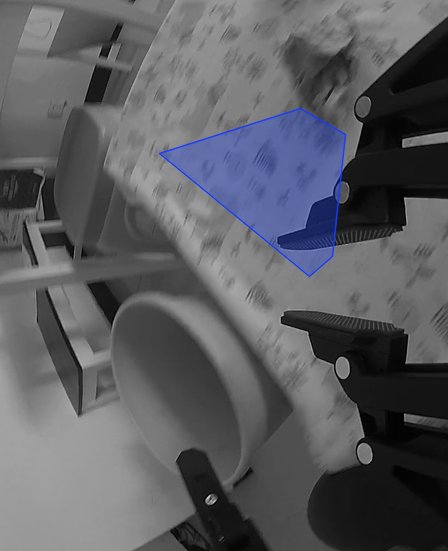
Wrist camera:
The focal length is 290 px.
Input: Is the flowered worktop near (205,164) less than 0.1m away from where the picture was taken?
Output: No.
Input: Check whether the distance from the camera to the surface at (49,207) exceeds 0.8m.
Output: Yes.
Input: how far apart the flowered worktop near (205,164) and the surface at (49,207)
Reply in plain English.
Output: My estimate is 1.544m.
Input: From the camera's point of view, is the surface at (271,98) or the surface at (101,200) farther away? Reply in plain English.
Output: The surface at (101,200) is farther.
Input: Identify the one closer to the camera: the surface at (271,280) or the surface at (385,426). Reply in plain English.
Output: That's the surface at (385,426).
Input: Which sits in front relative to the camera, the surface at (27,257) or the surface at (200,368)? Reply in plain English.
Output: Closer: the surface at (200,368)
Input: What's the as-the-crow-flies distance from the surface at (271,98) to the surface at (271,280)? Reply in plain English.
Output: Straight line: 0.142m.
